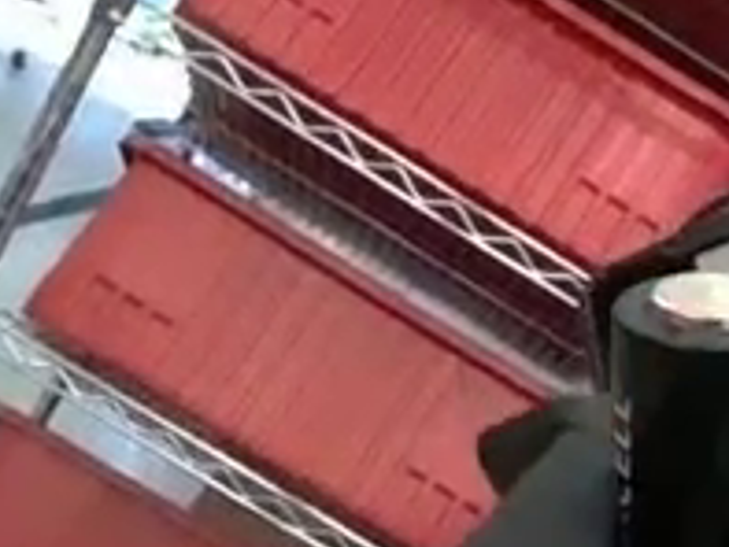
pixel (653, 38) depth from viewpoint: 111.9 cm
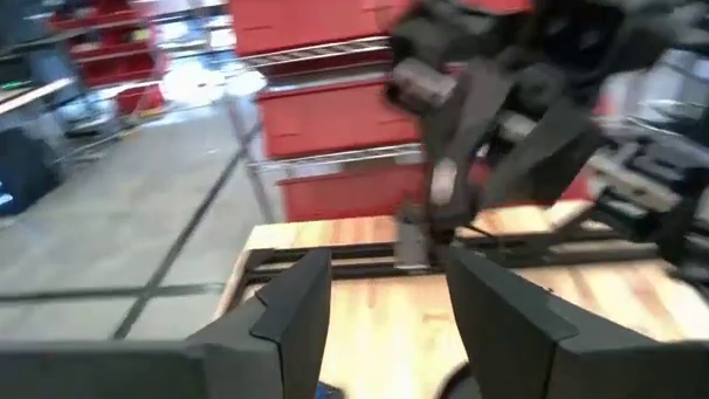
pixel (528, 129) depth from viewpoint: 25.5 cm
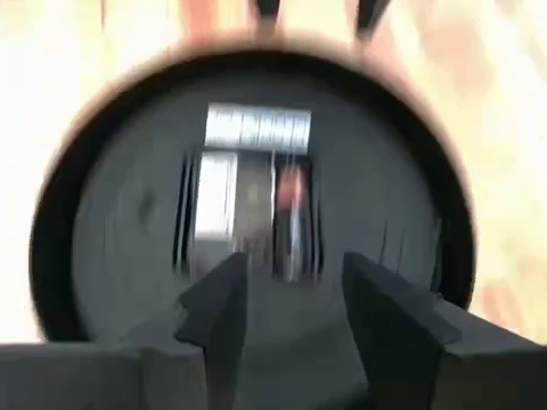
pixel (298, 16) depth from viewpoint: 28.2 cm
